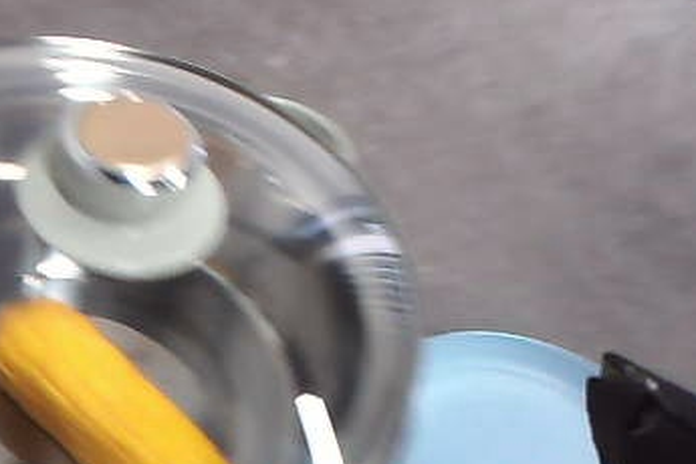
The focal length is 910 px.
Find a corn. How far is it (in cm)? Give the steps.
Location: (116, 414)
Edges: (74, 460), (152, 383)
Apparent size = √((152 − 74)² + (460 − 383)²) = 110 px
Real size ≈ 4.1 cm
Distance from the camera = focal length × real size ÷ apparent size = 910 × 4.1 ÷ 110 = 33.9 cm
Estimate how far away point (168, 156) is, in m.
0.301
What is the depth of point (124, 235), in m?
0.305
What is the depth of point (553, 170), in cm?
68.4
